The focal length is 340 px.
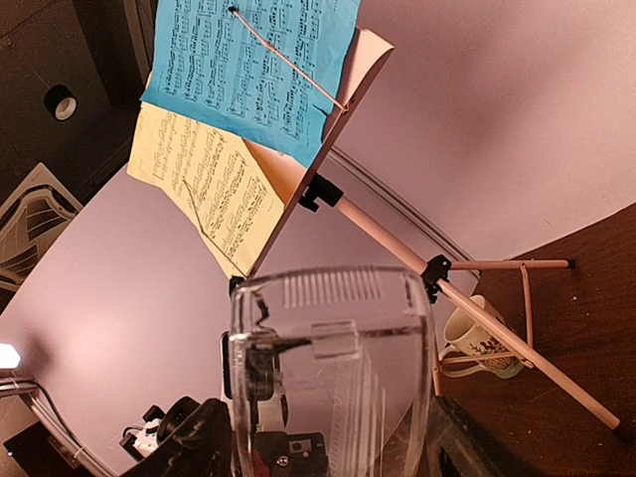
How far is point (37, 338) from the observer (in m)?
0.601

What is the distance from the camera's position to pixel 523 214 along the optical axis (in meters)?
0.647

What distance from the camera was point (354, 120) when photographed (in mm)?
793

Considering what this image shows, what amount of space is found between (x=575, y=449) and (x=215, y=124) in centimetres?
59.3

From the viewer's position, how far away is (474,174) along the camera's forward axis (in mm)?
671

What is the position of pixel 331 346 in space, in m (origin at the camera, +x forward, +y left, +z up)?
(0.072, -0.002, -0.024)

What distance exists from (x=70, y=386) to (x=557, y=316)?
1.033m

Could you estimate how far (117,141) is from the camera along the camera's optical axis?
2.688 metres

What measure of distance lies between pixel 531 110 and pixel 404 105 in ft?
0.879

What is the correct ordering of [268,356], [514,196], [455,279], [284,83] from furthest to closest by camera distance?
[455,279]
[514,196]
[284,83]
[268,356]

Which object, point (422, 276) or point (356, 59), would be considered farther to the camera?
point (422, 276)

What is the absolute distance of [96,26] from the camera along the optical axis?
1821 mm

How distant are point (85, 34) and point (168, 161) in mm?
2561

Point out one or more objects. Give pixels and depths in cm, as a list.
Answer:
- cover [333,358]: 7.2 cm
- mug [477,343]: 46.1 cm

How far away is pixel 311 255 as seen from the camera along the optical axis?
0.826 m

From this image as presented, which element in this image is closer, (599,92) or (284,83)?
(284,83)

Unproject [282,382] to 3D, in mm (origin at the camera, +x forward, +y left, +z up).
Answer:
(71, 9, -33)

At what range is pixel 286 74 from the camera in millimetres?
315
